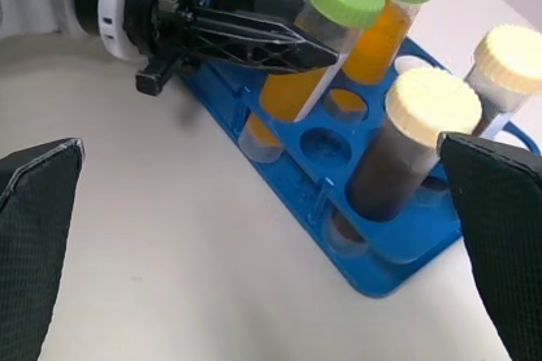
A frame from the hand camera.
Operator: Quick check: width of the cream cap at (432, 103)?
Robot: 1.4 in, roughly.
